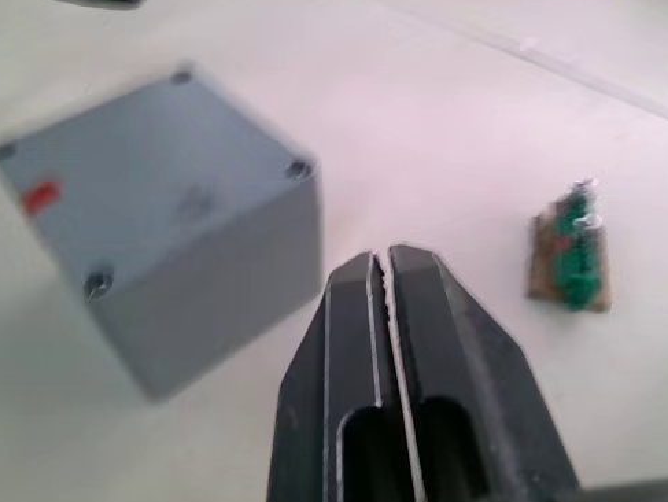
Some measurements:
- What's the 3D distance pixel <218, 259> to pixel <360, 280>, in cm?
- 7.0 cm
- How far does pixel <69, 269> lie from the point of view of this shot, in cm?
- 12.7 cm
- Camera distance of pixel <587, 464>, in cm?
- 15.9 cm
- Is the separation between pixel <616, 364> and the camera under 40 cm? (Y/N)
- Y
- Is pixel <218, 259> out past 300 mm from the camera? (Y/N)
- N
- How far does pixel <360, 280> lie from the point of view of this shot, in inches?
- 3.4 in
